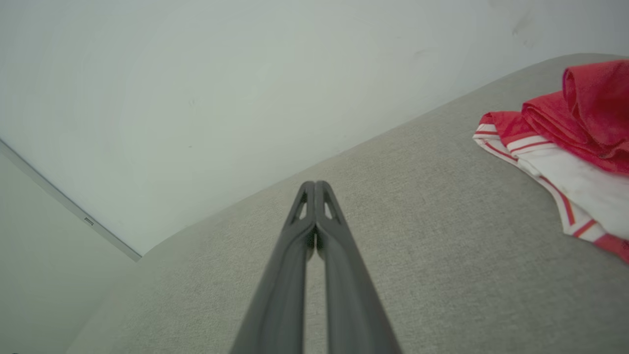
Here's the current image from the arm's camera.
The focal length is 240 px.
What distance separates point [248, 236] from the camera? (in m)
approx. 0.396 metres

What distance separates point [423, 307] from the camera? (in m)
approx. 0.180 metres

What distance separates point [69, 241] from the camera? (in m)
approx. 0.859 metres

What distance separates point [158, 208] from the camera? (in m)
approx. 0.869 metres

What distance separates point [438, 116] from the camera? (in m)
approx. 0.398 metres

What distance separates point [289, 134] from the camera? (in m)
approx. 0.664 metres

